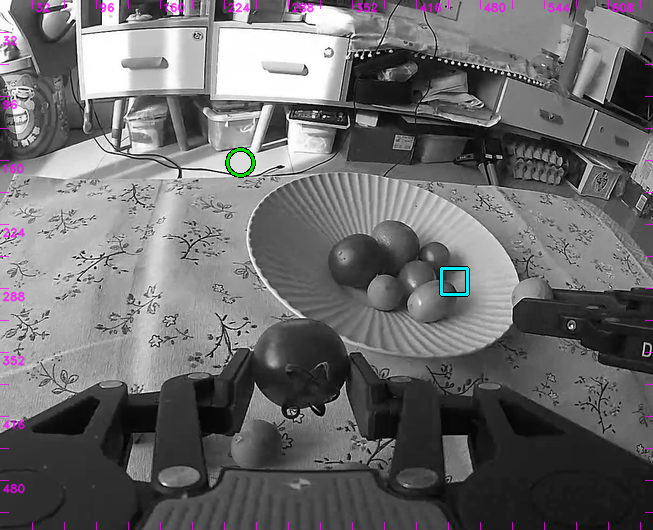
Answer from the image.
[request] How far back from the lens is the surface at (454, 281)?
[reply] 309 mm
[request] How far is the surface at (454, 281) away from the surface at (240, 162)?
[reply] 937 mm
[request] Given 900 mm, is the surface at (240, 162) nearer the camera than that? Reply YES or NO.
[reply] NO
